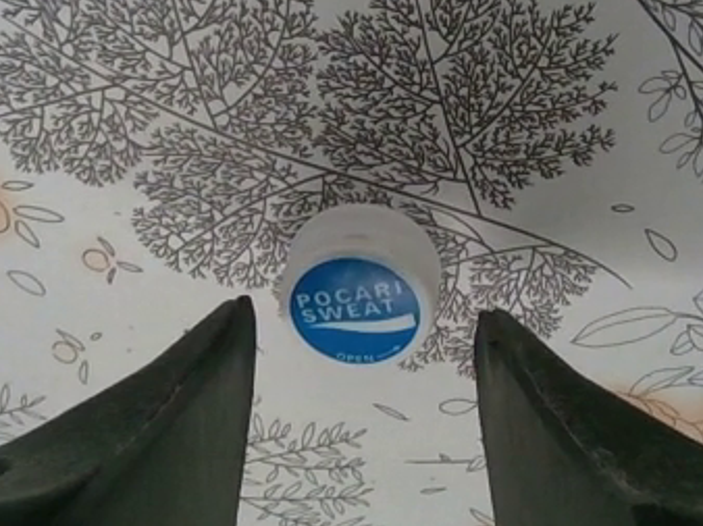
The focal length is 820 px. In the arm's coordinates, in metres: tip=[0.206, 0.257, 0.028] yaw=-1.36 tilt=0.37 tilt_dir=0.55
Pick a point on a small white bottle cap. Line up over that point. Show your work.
Small white bottle cap: pixel (358, 294)
Spot straight below the gripper: (366, 318)
Gap right in the image ≈ -0.001 m
Gap up in the image ≈ 0.005 m
Image right, in the arm's axes = (cos(yaw), sin(yaw)) = (cos(-1.36), sin(-1.36)) = (0.209, -0.978)
Image up, in the arm's axes = (-sin(yaw), cos(yaw)) = (0.978, 0.209)
Move = gap right · image right + gap up · image up = -0.001 · (0.209, -0.978) + 0.005 · (0.978, 0.209) = (0.005, 0.002) m
Target = tip + move = (0.206, 0.257) + (0.005, 0.002) = (0.211, 0.259) m
Length of the move = √(0.005² + 0.002²) = 0.005 m
Already lined up (within 0.02 m)? 0.005 < 0.02, so yes
